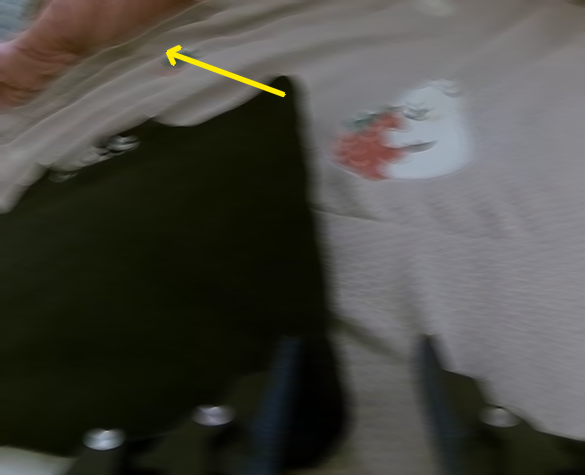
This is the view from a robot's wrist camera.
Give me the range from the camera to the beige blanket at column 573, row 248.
12.2 centimetres, roughly.
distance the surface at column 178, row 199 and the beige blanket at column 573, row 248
Estimated: 18.5 centimetres.
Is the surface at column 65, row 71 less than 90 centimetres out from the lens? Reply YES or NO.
YES.
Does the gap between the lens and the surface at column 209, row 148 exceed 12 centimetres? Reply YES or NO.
YES.
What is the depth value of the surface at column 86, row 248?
Estimated at 18.3 centimetres.
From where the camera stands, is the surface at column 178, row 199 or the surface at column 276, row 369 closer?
The surface at column 276, row 369 is closer.
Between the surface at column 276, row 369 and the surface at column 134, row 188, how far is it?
roughly 15.7 centimetres
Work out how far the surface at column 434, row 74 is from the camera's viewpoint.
The depth is 23.4 centimetres.
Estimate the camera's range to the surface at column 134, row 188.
I'd estimate 20.8 centimetres.
